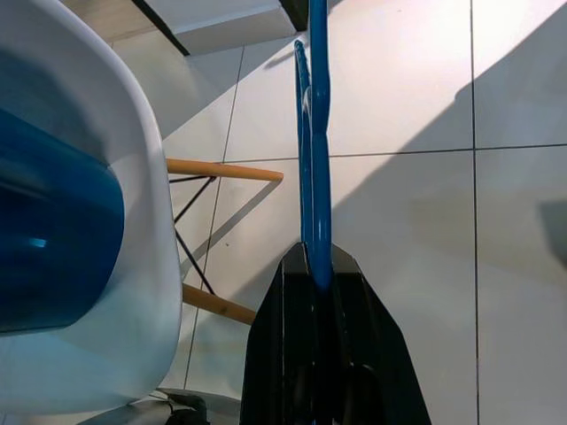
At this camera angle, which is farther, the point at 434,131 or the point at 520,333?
the point at 434,131

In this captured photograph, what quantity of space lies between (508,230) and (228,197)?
1.917 feet

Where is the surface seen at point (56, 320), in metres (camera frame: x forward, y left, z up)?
(0.387, 0.250, -0.127)

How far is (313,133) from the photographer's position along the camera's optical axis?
0.258 feet

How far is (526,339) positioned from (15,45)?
76.4 centimetres

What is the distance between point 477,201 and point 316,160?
665 millimetres

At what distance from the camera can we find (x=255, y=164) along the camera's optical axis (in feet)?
2.844

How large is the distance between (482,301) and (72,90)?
26.02 inches

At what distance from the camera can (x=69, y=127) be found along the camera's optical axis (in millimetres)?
388

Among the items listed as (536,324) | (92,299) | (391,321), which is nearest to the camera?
(391,321)

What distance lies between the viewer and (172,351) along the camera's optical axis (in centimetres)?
34.8

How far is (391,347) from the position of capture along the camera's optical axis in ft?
0.221

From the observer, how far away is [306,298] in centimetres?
7.6

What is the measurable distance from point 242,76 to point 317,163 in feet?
3.120

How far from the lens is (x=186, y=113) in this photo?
3.286 feet

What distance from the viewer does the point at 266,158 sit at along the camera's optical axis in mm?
859

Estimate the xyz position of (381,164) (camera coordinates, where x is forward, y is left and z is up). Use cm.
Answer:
(74.5, -19.9, 8.5)

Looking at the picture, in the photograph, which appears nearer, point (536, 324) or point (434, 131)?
point (536, 324)

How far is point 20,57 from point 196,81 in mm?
715

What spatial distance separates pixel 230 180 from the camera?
88.3 cm

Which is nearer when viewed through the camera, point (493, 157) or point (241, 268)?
point (493, 157)

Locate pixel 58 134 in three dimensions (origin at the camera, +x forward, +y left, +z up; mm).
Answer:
(390, 249, 77)

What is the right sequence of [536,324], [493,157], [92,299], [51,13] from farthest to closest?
1. [493,157]
2. [536,324]
3. [92,299]
4. [51,13]
